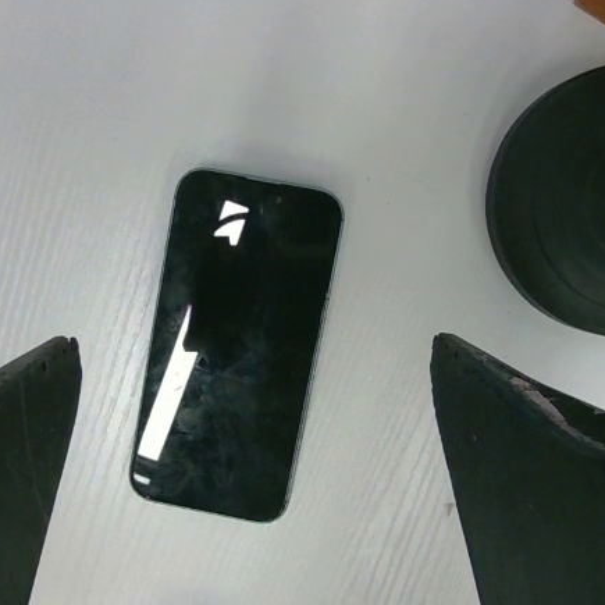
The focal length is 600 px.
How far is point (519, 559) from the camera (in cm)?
9.8
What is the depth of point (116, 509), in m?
0.270
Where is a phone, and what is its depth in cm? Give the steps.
Location: (235, 341)
Endpoints: (204, 510), (263, 182)
Size in the image = √((263 - 204)² + (510 - 182)²) = 333 px
Physical size ≈ 14.4 cm
Distance = focal length · physical size / size in the image = 600 · 14.4 / 333 = 25.9 cm
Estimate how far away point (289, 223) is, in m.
0.250
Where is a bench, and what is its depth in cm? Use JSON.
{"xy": [10, 105], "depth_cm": 25.9}
